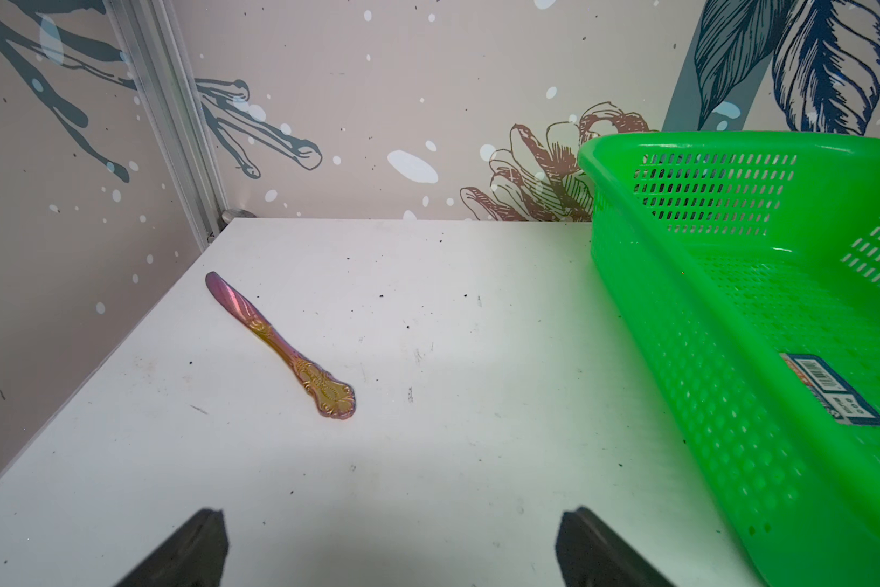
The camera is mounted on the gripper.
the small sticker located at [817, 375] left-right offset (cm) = 28 to the right
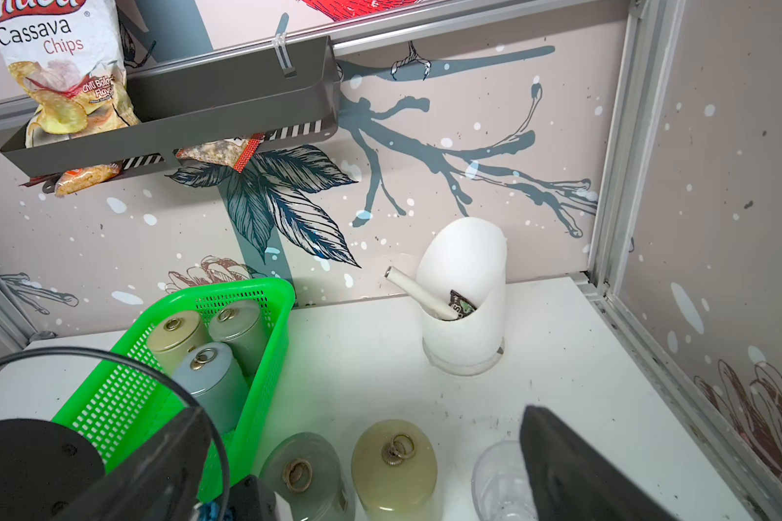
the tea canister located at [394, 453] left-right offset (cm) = 3 to the right
